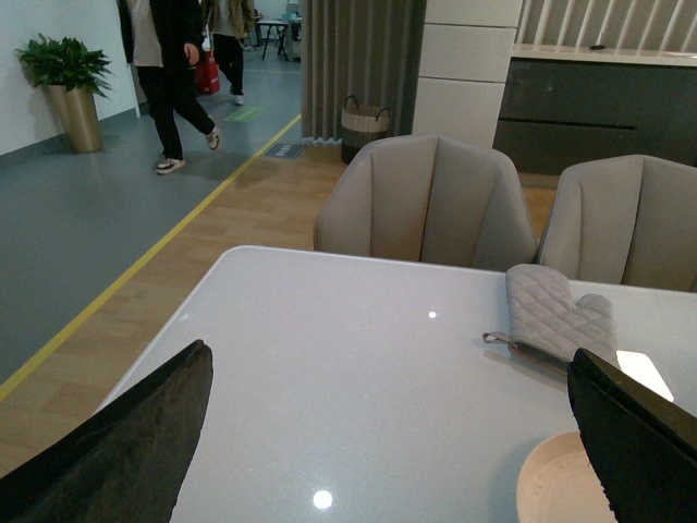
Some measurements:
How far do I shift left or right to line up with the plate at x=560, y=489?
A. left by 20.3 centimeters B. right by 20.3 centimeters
B
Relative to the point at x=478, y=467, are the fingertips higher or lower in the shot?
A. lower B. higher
B
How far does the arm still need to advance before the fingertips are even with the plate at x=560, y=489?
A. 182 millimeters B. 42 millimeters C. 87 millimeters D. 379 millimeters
A
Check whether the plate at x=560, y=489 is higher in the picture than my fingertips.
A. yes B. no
B
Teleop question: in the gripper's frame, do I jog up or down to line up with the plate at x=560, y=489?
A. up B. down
B
